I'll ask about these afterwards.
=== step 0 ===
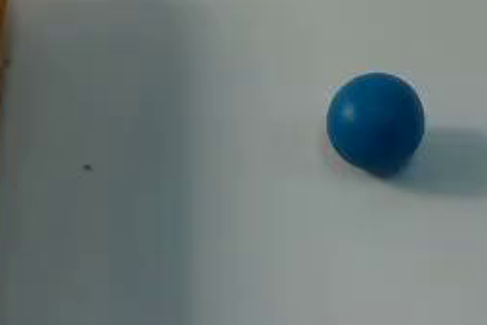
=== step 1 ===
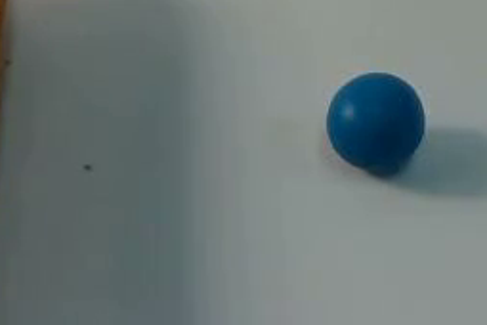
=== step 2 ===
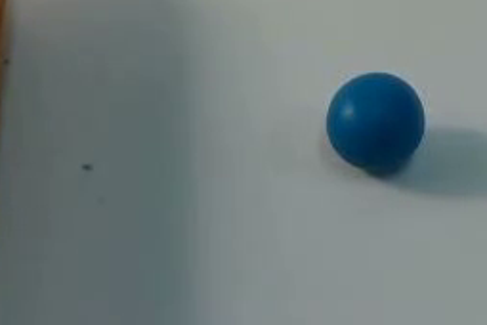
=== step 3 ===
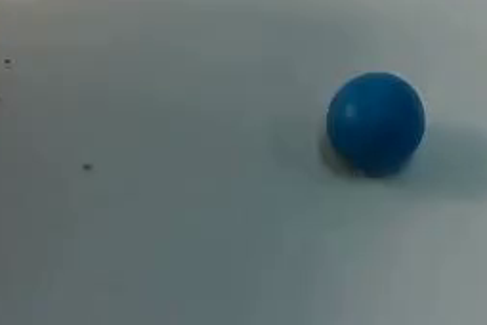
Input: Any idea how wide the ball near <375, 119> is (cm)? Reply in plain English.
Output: 4.4cm
